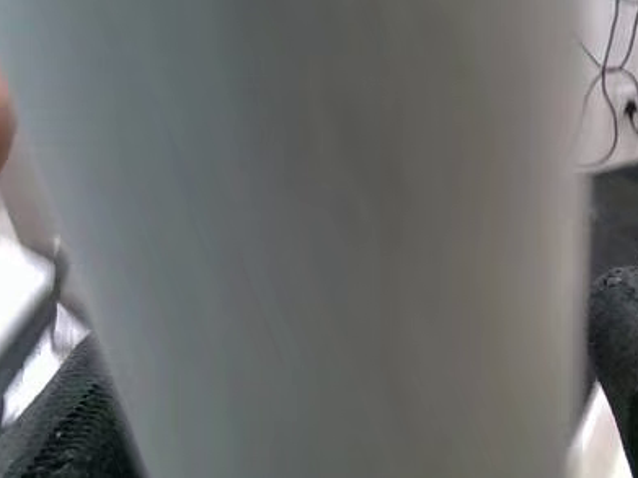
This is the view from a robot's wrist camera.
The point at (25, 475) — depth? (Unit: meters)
roughly 0.063 m

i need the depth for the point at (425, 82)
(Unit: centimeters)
roughly 5.2 cm

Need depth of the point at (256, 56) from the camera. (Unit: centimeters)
roughly 4.9 cm

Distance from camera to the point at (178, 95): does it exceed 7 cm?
nope

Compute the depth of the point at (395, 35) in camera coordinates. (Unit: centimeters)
roughly 5.0 cm

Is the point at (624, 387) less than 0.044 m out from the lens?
nope

